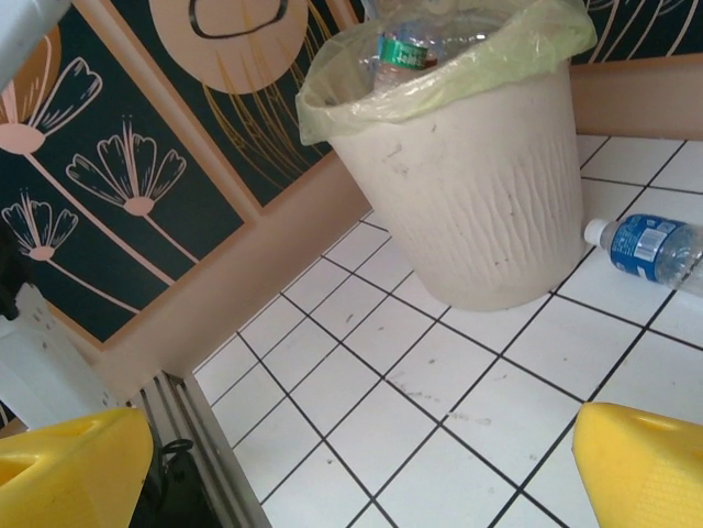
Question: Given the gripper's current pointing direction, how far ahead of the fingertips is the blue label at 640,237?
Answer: 0.326 meters

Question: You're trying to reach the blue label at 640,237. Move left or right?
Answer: right

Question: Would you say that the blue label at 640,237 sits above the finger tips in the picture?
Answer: yes

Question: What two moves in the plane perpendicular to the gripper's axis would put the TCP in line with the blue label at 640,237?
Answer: right: 0.282 meters, down: 0.089 meters

